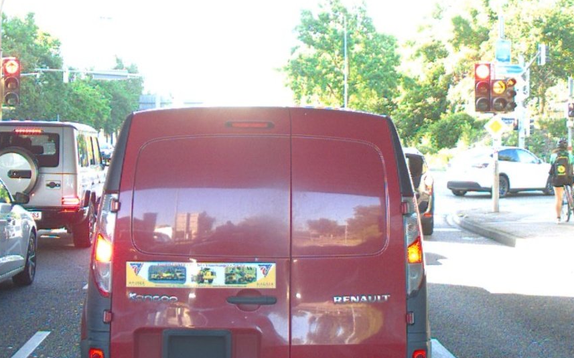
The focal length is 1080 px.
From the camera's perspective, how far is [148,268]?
5046mm

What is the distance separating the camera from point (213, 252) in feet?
16.5

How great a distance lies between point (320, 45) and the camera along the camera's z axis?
7245 centimetres

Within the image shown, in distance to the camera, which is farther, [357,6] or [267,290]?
[357,6]

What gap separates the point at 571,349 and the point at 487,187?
26.8 metres

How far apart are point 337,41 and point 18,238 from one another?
60.3m

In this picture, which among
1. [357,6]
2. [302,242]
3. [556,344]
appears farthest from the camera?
[357,6]

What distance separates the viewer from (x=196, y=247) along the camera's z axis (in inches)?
198

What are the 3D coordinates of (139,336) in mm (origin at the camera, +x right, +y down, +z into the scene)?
(-687, 698, 5029)

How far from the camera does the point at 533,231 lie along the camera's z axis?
19873mm

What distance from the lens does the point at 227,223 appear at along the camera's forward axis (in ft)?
16.6

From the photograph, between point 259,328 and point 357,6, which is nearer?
point 259,328

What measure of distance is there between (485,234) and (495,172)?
14.6 metres

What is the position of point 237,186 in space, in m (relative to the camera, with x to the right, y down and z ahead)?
(-0.23, 0.03, 5.08)

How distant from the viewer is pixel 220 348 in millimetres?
5066

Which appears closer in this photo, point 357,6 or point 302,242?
point 302,242

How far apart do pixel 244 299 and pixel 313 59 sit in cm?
6882

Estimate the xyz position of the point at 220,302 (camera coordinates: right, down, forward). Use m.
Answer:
(-0.31, 0.55, 5.04)

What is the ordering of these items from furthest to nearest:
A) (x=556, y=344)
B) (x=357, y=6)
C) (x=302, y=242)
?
(x=357, y=6), (x=556, y=344), (x=302, y=242)

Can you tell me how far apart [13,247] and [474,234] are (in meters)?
11.9

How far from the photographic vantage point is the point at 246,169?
5056 millimetres

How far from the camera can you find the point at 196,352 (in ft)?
16.6

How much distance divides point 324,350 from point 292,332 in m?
0.18
